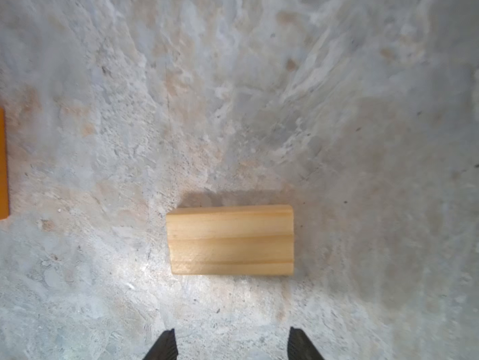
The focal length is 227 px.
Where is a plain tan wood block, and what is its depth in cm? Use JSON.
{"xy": [230, 240], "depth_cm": 10.7}
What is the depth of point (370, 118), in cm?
10.3
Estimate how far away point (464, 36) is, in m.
0.093
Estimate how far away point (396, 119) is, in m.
0.102
